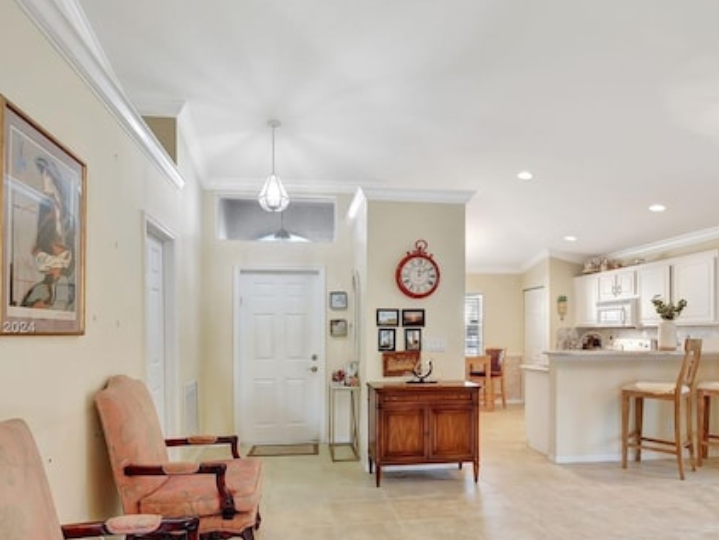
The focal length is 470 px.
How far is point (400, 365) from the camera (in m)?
4.352
